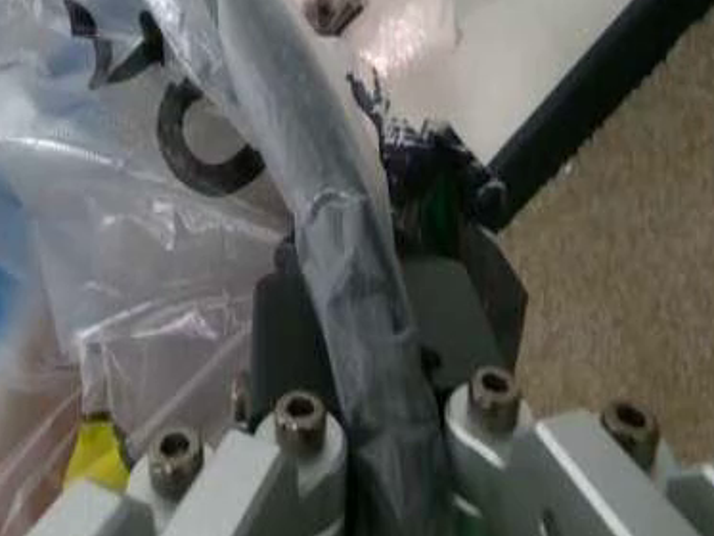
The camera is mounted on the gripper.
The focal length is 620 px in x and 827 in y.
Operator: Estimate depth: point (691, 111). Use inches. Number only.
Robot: 18.0
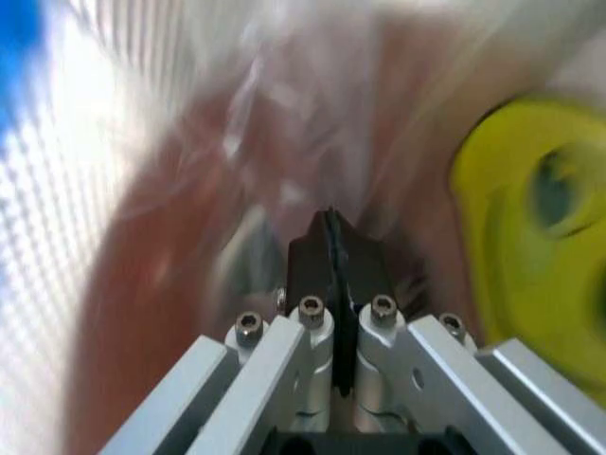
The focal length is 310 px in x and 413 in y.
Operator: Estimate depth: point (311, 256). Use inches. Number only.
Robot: 4.6
